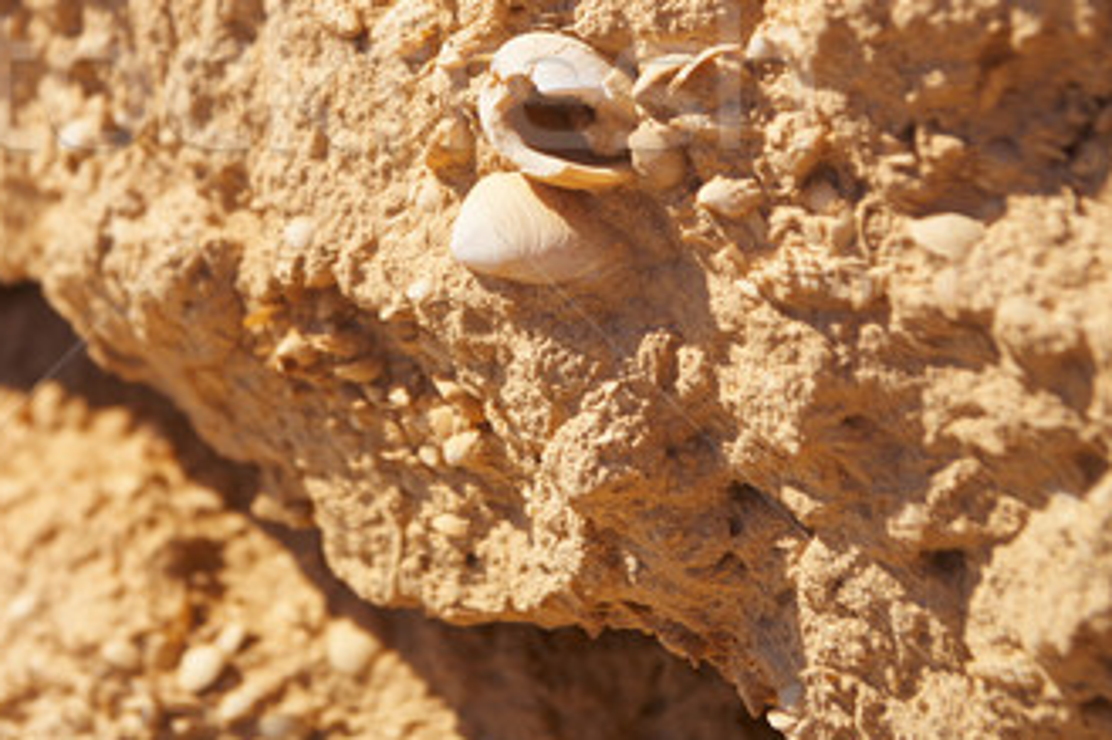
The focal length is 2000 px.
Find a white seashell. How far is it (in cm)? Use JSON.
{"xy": [528, 234], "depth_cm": 36.6}
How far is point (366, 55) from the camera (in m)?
0.406
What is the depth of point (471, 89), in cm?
38.4
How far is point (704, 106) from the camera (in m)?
0.358
